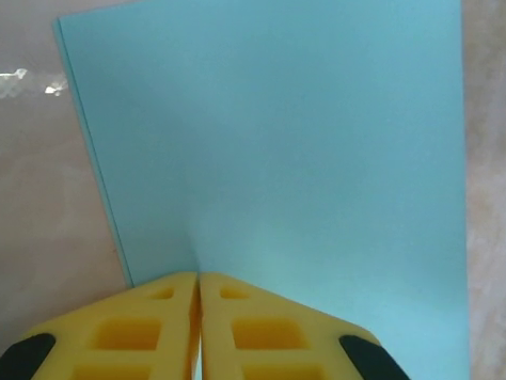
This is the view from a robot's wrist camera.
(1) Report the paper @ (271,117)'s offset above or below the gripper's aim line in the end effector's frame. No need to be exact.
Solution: up: 35 millimetres
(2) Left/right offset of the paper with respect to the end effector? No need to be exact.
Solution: right: 16 millimetres
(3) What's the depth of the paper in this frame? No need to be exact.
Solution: 92 millimetres
